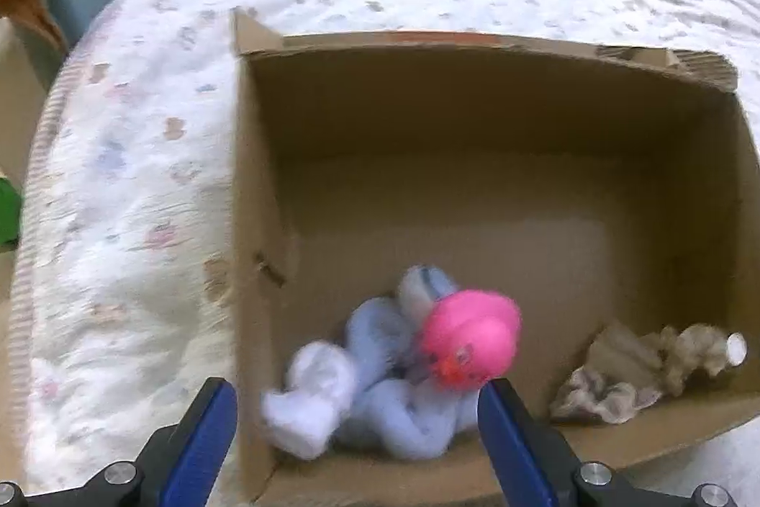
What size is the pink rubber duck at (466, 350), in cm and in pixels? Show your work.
Physical size: about 4.6 cm
Opposite edges: (461, 393), (475, 289)
Size in pixels = sqrt((475 - 461)^2 + (393 - 289)^2) = 105 px
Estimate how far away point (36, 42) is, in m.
0.336
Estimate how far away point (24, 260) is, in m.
0.292
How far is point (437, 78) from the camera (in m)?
0.193
